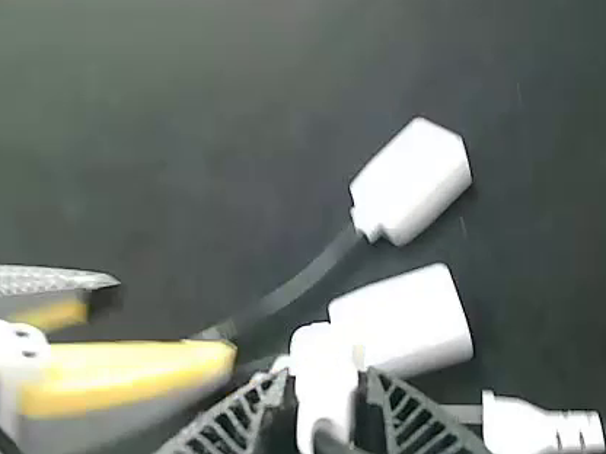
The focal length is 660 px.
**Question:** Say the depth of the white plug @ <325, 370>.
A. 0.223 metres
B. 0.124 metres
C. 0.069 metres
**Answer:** B.

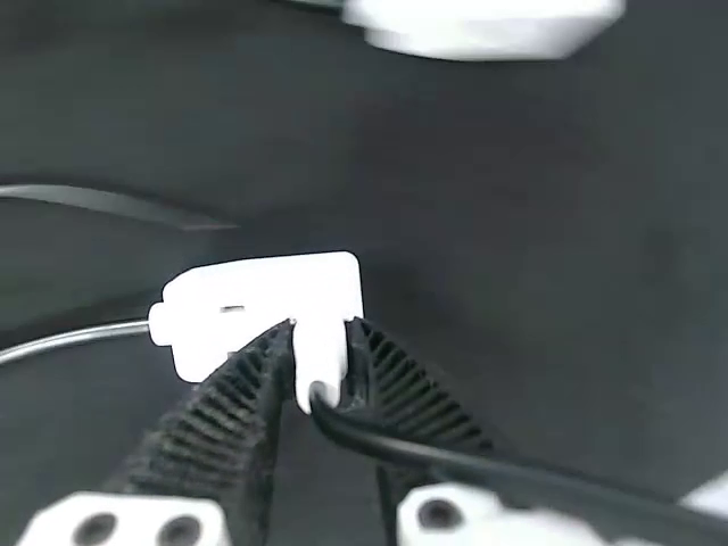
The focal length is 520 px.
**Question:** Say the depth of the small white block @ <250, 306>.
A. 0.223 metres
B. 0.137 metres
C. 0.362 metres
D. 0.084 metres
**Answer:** B.

